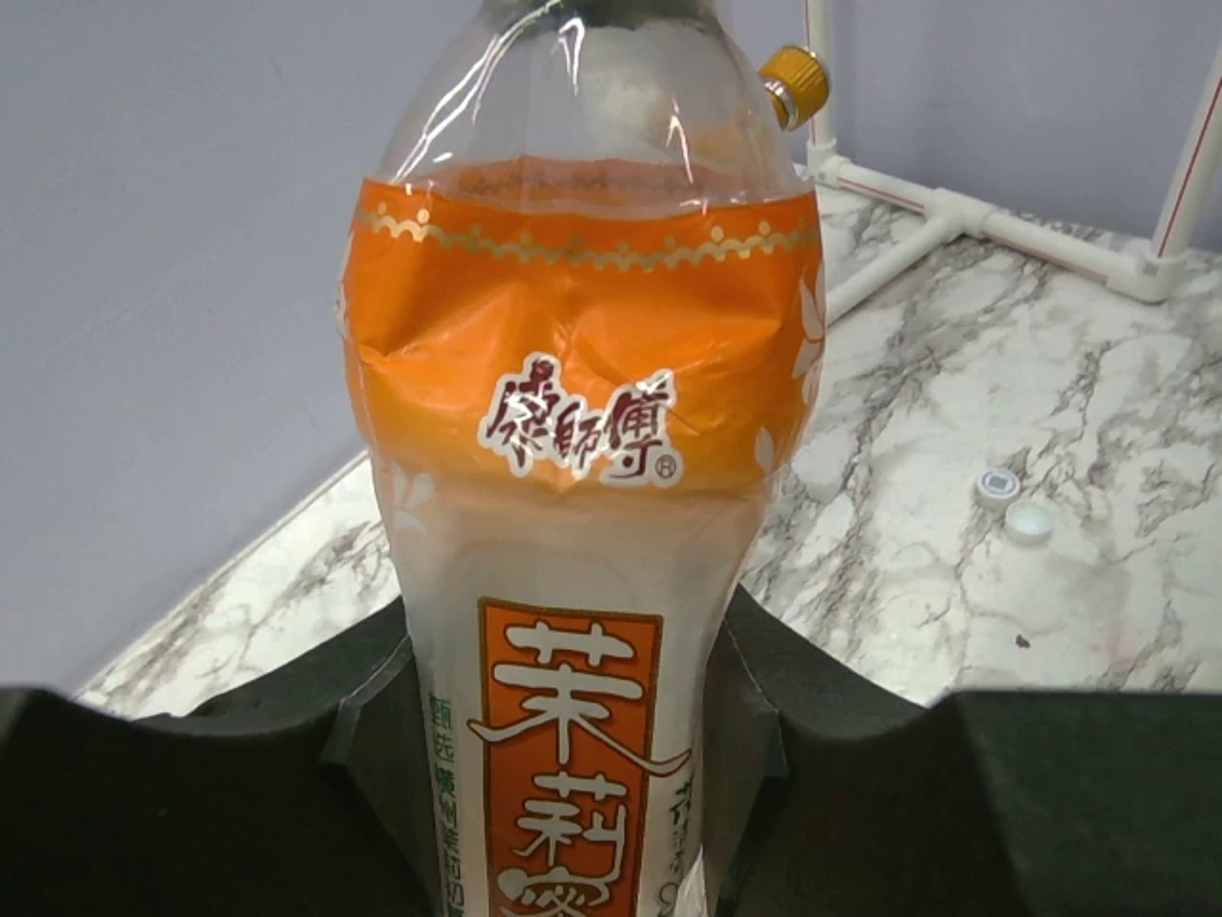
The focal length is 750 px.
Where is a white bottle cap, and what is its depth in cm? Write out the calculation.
Pixel: (1028, 524)
Edges: (1005, 523), (1053, 523)
Apparent size = 1053 - 1005 = 48 px
Actual size ≈ 3.2 cm
Depth = focal length * actual size / apparent size = 750 * 3.2 / 48 = 50.0 cm
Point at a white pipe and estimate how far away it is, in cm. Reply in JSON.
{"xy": [1177, 205], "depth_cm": 58.0}
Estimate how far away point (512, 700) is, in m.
0.091
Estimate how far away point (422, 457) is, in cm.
7.9
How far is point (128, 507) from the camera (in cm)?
61.6
